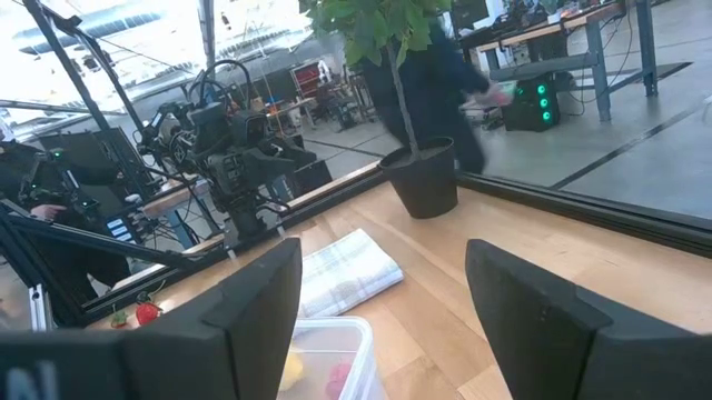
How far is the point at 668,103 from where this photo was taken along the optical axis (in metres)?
2.996

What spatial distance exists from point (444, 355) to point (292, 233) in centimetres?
47.5

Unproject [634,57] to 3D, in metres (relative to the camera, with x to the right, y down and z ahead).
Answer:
(2.617, -1.344, 3.329)

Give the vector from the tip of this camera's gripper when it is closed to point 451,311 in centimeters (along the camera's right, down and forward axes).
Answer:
(8.5, 9.4, 25.1)

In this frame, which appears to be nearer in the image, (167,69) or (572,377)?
(572,377)

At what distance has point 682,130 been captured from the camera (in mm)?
2503

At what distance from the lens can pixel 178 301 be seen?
625mm

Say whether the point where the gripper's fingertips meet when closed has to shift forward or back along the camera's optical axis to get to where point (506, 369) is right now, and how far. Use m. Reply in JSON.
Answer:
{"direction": "back", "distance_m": 0.025}

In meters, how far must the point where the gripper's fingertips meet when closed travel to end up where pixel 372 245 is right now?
0.391

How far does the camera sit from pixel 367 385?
0.723 ft

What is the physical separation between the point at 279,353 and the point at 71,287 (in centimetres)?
81.7

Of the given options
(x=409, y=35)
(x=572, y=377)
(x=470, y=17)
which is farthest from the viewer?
(x=470, y=17)

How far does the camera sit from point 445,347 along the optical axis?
0.320 metres

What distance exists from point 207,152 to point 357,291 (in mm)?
357

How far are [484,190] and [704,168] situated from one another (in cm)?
229.1

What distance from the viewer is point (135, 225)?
6.569 feet

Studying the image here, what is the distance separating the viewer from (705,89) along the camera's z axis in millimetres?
2955

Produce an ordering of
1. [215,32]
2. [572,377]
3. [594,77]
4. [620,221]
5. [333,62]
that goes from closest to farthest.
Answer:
1. [572,377]
2. [620,221]
3. [594,77]
4. [215,32]
5. [333,62]

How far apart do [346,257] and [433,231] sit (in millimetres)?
134

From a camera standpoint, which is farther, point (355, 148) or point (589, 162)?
point (355, 148)

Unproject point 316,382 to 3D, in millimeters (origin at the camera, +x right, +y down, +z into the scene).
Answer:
(-31, 144, 281)

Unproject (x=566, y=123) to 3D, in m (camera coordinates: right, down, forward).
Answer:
(2.032, -0.736, 3.435)

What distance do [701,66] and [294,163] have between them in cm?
448.5

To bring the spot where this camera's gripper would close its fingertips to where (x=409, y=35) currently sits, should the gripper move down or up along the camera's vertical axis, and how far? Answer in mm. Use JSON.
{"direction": "up", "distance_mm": 233}

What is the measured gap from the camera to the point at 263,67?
13.457 feet

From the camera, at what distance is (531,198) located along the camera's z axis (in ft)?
1.598
